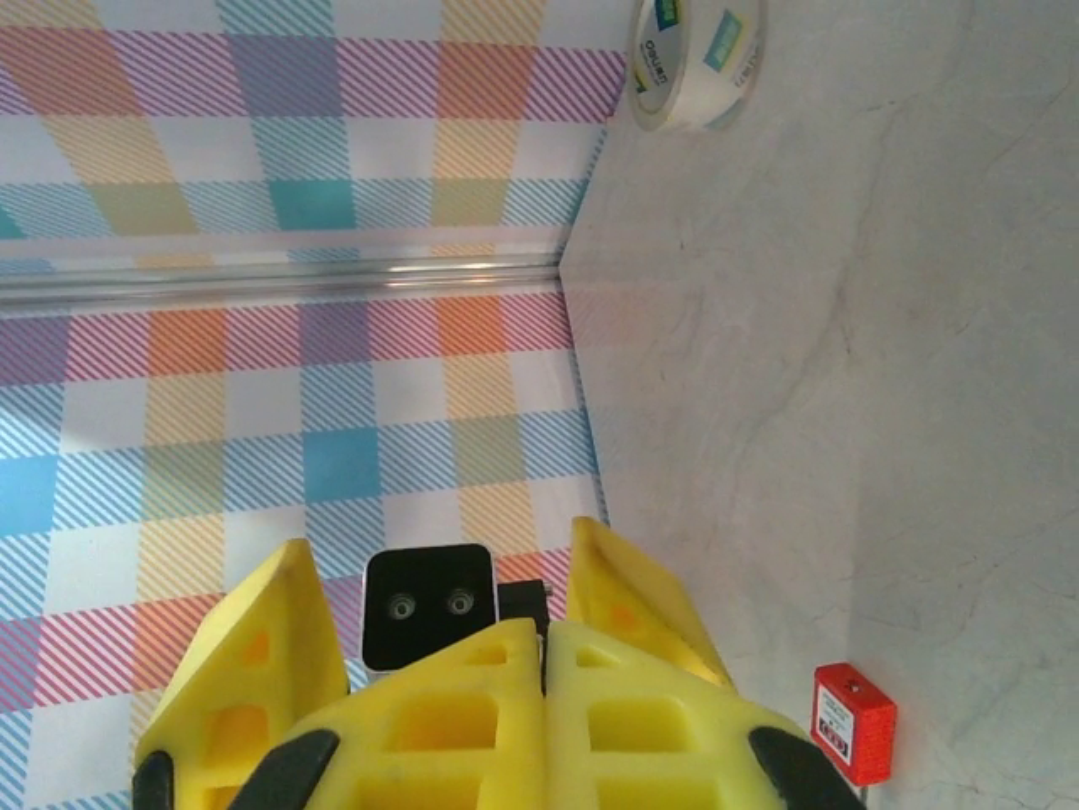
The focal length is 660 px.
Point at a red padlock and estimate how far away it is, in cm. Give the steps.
Location: (855, 712)
Opposite edges: (813, 722), (894, 727)
Size in the image = √((894 - 813)² + (727 - 722)²) = 81 px
Real size ≈ 4.1 cm
Depth = focal length × real size / size in the image = 660 × 4.1 / 81 = 33.4 cm
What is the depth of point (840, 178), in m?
0.335
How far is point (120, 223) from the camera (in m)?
0.718
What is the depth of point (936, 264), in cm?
28.1
